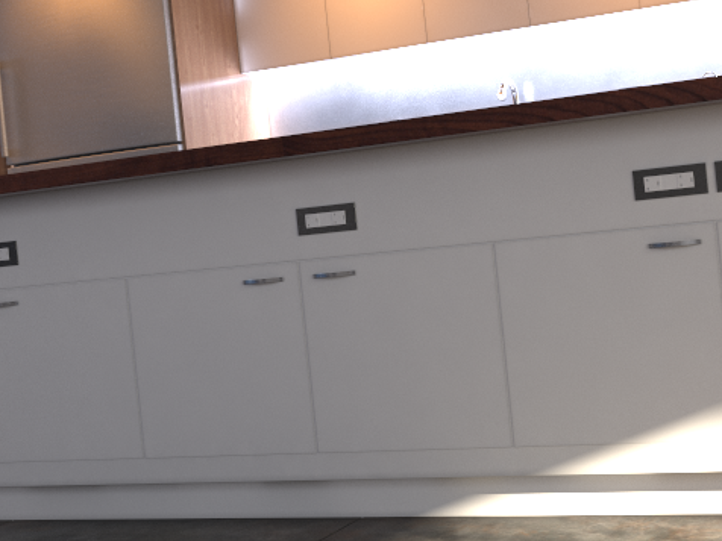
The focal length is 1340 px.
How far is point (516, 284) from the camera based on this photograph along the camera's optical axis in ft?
10.2

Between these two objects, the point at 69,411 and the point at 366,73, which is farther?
the point at 366,73

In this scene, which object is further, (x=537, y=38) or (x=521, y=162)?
(x=537, y=38)

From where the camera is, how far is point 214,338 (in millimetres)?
3469

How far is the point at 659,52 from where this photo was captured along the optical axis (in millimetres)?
5808

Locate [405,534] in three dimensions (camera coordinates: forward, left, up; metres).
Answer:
(3.15, -0.11, -0.62)

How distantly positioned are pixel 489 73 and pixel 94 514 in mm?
3166

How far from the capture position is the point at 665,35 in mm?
5791

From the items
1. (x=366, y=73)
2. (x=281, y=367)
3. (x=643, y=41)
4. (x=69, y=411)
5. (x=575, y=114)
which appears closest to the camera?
(x=575, y=114)

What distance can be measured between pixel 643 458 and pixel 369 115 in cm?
364

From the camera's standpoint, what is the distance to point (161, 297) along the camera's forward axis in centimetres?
353

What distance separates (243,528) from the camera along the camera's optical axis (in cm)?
341

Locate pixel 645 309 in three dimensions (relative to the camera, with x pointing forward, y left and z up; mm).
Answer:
(2991, -637, -88)

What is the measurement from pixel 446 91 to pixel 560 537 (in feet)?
11.7

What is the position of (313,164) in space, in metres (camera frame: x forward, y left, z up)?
(3.32, 0.12, 0.26)

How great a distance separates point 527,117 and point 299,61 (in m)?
3.46

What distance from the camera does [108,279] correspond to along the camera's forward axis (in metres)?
3.60

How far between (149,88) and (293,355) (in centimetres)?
287

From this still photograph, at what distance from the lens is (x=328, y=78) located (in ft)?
21.3

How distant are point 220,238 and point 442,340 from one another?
2.14ft

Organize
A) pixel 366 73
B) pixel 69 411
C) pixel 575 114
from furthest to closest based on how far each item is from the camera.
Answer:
1. pixel 366 73
2. pixel 69 411
3. pixel 575 114

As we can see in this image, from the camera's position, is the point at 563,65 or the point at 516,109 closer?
the point at 516,109

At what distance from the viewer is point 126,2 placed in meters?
5.95
